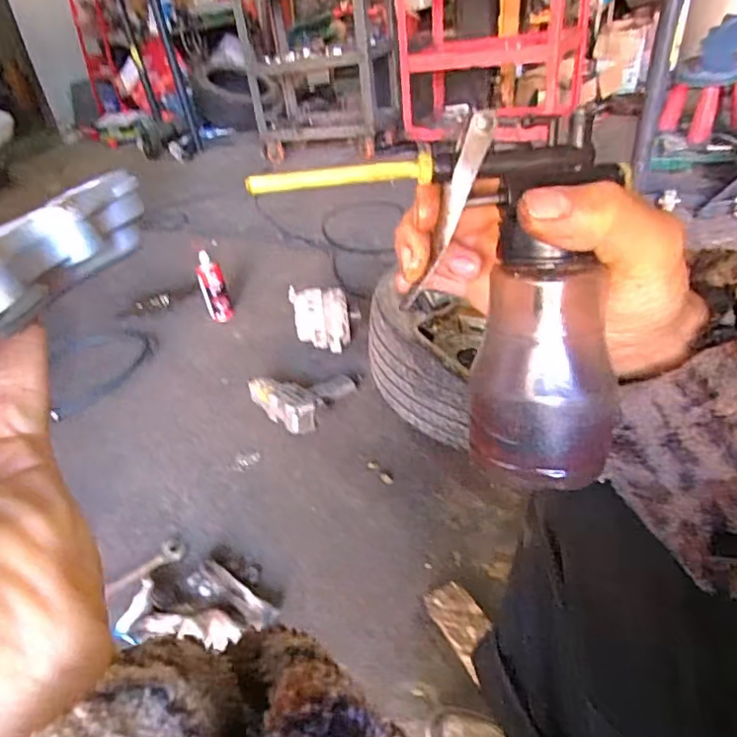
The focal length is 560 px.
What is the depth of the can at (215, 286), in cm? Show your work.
Endpoints: (203, 249), (224, 323)
Real span: about 22.5 cm
Span in pixels = sqrt((224 - 203)^2 + (323 - 249)^2) = 77 px
Depth = focal length * real span / span in pixels = 560 * 22.5 / 77 = 163.6 cm
